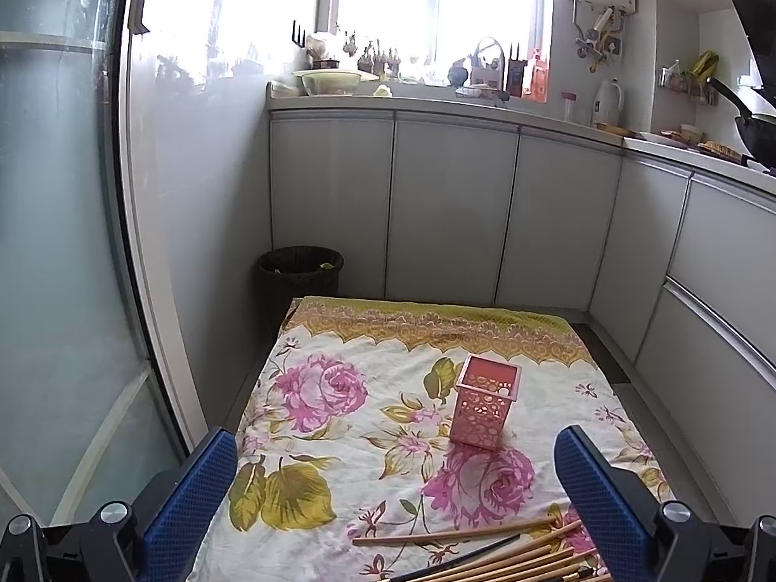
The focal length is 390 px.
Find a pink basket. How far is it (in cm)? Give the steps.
Location: (470, 421)
Endpoints: (474, 445), (493, 361)
Size in the image = sqrt((493 - 474)**2 + (445 - 361)**2) = 86 px
True size ~ 11.7 cm
Distance from the camera = focal length * true size / size in the image = 390 * 11.7 / 86 = 53.1 cm
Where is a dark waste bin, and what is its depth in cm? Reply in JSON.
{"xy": [308, 278], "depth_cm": 101.6}
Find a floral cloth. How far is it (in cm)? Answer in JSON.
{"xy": [347, 450], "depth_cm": 48.9}
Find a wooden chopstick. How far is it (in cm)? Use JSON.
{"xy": [541, 522], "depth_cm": 39.6}
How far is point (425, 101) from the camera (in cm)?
104.4
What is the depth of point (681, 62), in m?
1.038
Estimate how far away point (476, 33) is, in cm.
143.9
